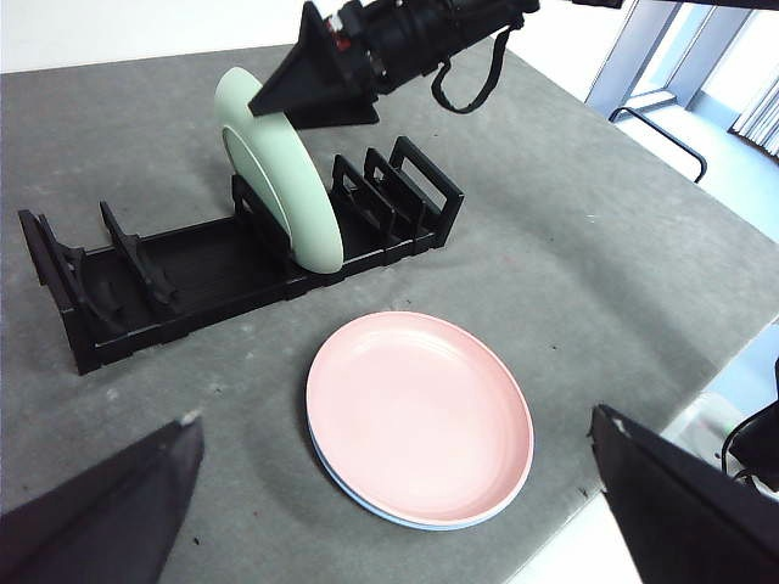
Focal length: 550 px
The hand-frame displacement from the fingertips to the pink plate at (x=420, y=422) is 18 millimeters right, 206 millimeters down and 310 millimeters forward.
